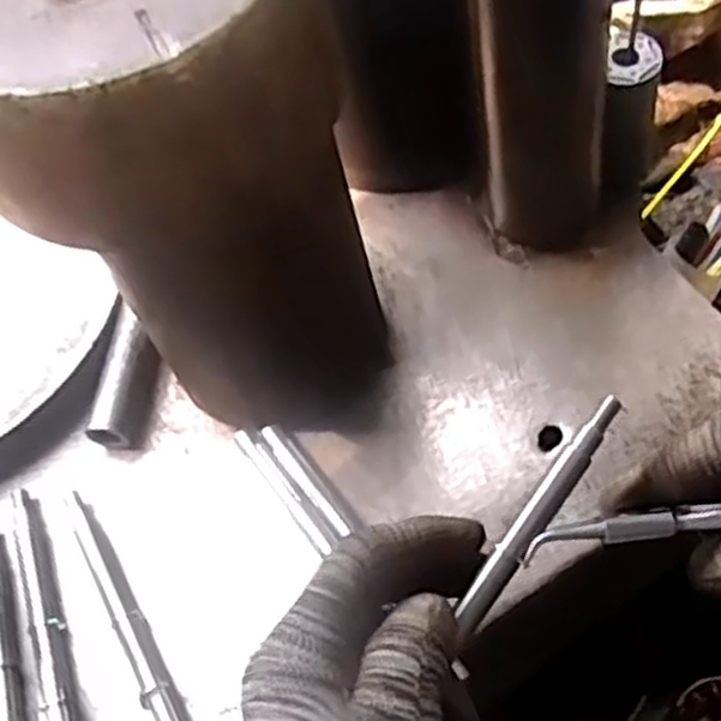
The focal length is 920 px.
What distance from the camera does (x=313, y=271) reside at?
405 mm

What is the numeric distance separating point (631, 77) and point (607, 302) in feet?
0.366

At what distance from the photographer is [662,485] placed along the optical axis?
321 millimetres

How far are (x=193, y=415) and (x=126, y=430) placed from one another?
0.113 ft

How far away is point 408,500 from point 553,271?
0.519 ft

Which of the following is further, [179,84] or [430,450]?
[430,450]

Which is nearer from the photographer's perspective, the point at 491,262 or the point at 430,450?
the point at 430,450

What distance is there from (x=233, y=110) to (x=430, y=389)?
200mm

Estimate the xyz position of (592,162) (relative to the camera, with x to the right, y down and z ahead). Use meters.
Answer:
(0.125, -0.102, 0.503)

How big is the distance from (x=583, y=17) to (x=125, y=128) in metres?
0.213

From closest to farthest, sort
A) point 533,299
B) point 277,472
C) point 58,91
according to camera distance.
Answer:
point 58,91
point 277,472
point 533,299

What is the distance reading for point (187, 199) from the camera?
13.78 inches

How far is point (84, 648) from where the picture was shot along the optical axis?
445 mm

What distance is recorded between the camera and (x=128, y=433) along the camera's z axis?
1.644ft

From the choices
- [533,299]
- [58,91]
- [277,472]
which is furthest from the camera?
[533,299]

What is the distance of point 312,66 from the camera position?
1.174 feet

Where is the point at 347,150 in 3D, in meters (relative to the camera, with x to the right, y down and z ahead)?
(-0.003, -0.114, 0.565)

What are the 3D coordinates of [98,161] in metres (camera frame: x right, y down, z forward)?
(-0.080, -0.059, 0.328)

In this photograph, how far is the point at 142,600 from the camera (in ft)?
1.487

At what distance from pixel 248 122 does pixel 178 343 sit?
147mm

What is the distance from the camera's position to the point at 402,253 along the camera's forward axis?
54.5 cm

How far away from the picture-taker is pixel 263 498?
461mm

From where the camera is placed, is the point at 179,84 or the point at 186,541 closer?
the point at 179,84
